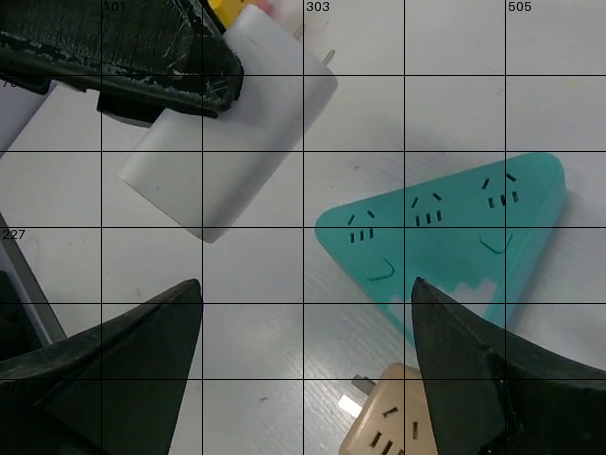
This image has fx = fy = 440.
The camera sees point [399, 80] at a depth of 13.5 in.
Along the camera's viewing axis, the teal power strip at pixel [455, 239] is 9.3 in out.
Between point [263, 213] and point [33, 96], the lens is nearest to point [263, 213].
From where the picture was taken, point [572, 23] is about 11.4 in away.
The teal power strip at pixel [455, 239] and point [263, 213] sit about 6.7 in from each other.
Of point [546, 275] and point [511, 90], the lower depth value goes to point [546, 275].
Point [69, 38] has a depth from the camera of 4.2 in.
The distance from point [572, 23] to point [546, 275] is 7.1 in.
